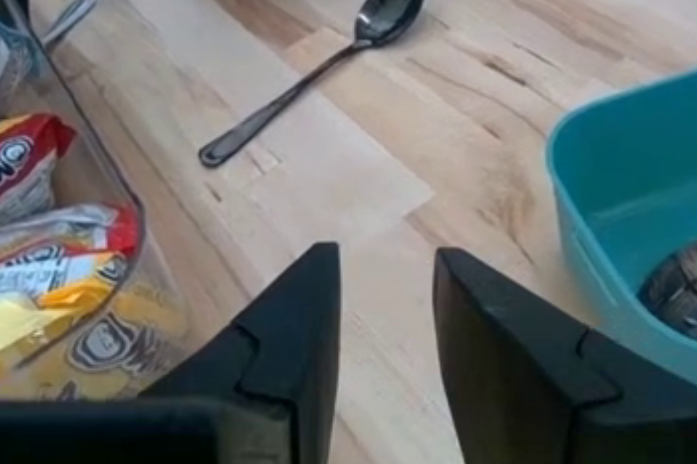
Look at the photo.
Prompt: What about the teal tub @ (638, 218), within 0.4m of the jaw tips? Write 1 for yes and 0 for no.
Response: 1

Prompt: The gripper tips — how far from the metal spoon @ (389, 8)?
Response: About 11.5in

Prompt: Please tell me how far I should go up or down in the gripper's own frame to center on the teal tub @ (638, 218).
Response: Down: 2.4in

